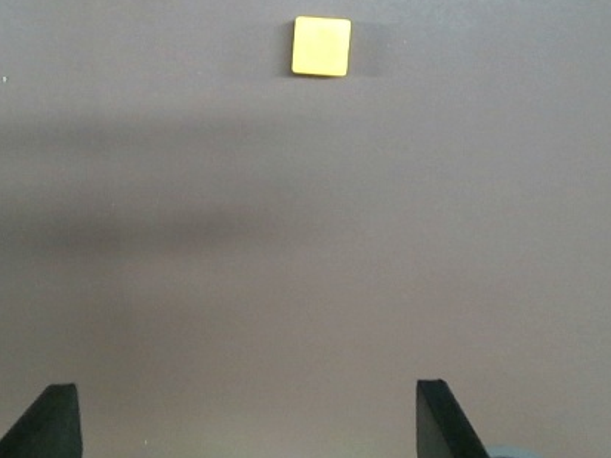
Quick check: width of the yellow block? Answer: around 5.0 centimetres
Where along the depth axis is the yellow block, counting from the camera? Answer: around 52.5 centimetres
